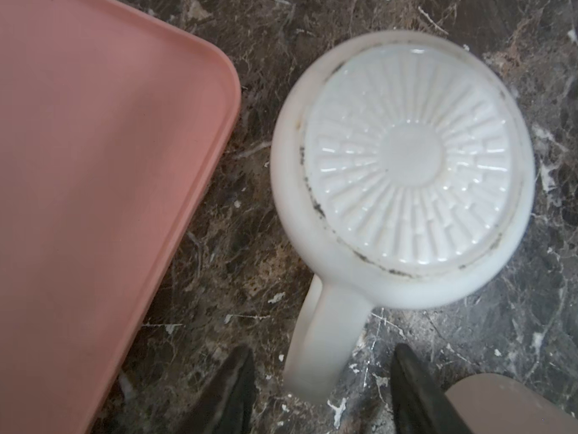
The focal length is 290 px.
quick check: the white mug at column 403, row 160 left or right of the tool tip
A) right
B) left
Answer: A)
What's the approach distance from the fingertips to the white mug at column 403, row 160?
A) 0.021 meters
B) 0.043 meters
Answer: A)
Is the pink tray at column 77, row 105 still farther away than 0.07 meters along the line the tool tip is pointing?
A) Yes
B) No
Answer: A)
What planar move lines the claw up with the pink tray at column 77, row 105, no forward motion?
A) 0.144 meters to the left, then 0.057 meters up
B) 0.144 meters to the right, then 0.057 meters down
C) 0.144 meters to the left, then 0.057 meters down
D) 0.144 meters to the right, then 0.057 meters up
Answer: A)
